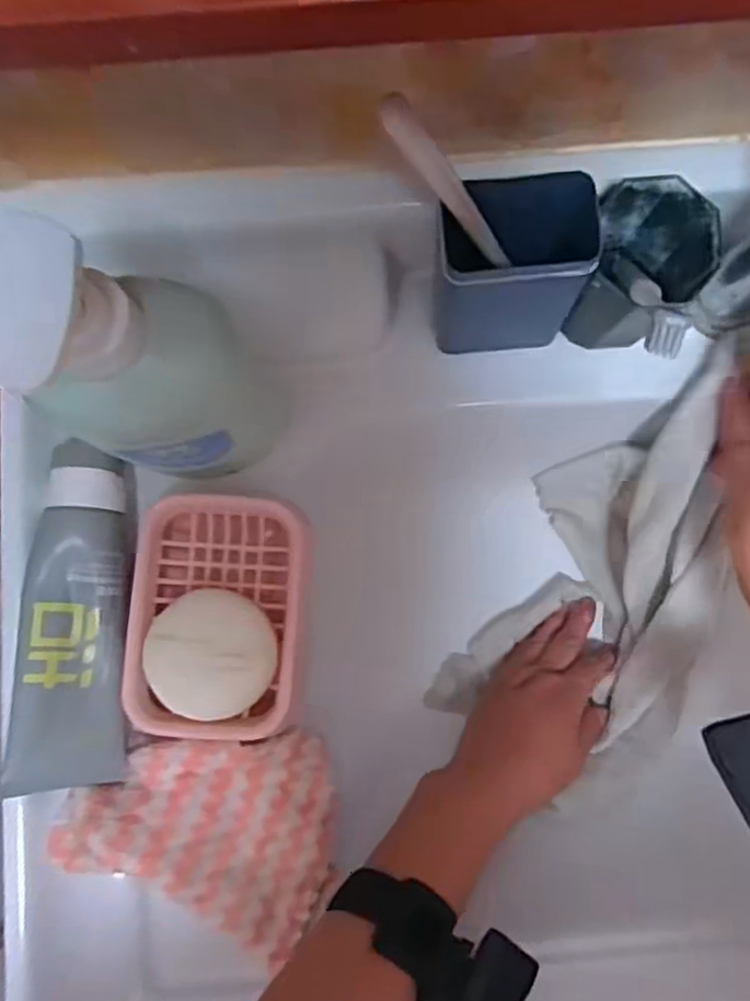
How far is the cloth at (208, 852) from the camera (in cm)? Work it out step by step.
Endpoints: (46, 850), (330, 850)
Physical size ≈ 14.7 cm
Size in the image = 330 - 46 = 284 px
Focal length ≈ 750 px
Depth = focal length · physical size / size in the image = 750 · 14.7 / 284 = 38.8 cm
